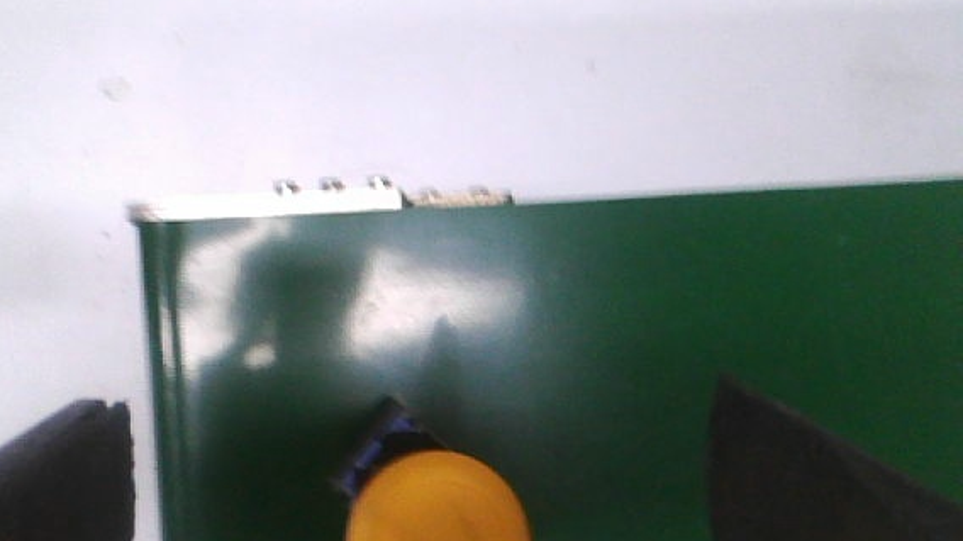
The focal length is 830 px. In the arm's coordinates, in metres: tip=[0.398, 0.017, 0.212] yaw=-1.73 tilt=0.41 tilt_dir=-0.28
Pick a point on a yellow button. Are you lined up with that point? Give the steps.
Yellow button: pixel (438, 535)
Spot straight below the gripper: (386, 396)
Gap right in the image ≈ 0.008 m
Gap up in the image ≈ -0.017 m
Image right, in the arm's axes = (cos(yaw), sin(yaw)) = (cos(-1.73), sin(-1.73)) = (-0.159, -0.987)
Image up, in the arm's axes = (-sin(yaw), cos(yaw)) = (0.987, -0.159)
Move = gap right × image right + gap up × image up = 0.008 × (-0.159, -0.987) + (-0.017) × (0.987, -0.159) = (-0.018, -0.005) m
Target = tip + move = (0.398, 0.017) + (-0.018, -0.005) = (0.380, 0.012) m
Length of the move = √((-0.018)² + (-0.005)²) = 0.019 m
Lined up (within 0.02 m)? 0.019 < 0.02, so yes
